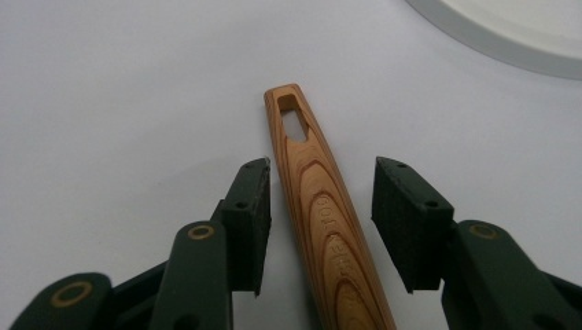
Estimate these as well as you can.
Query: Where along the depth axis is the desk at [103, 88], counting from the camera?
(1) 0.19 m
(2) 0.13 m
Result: 2
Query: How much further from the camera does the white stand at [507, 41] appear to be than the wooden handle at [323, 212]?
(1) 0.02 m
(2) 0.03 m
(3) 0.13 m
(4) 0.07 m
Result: 2
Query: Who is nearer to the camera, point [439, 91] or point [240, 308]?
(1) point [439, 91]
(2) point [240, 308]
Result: 2
